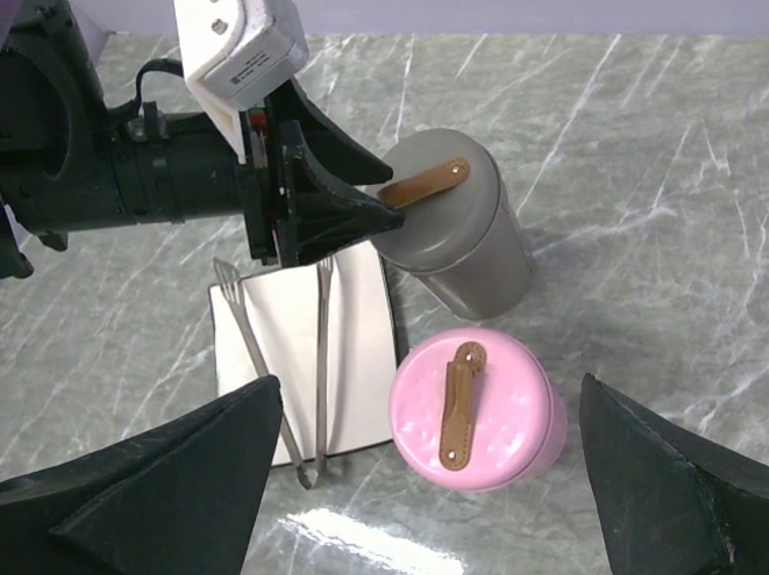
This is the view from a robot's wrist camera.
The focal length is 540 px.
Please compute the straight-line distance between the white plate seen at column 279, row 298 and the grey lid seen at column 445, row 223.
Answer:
29.1 cm
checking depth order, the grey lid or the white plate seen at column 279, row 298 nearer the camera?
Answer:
the grey lid
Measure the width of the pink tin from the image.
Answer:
10.9 cm
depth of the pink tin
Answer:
33.3 cm
